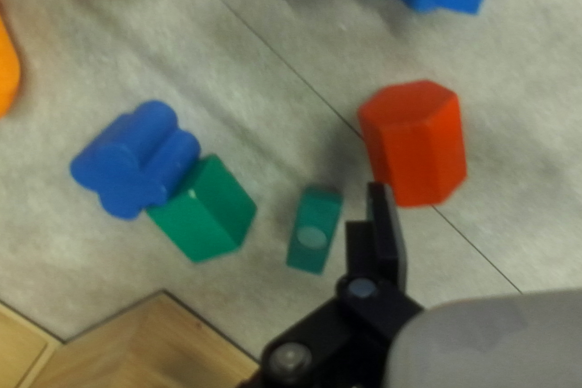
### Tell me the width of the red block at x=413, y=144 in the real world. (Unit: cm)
4.0 cm

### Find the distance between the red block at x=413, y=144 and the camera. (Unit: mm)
181 mm

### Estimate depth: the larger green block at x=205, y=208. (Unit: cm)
22.4 cm

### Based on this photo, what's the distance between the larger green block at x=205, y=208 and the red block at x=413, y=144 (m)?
0.107 m

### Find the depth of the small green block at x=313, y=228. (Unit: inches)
9.1 in

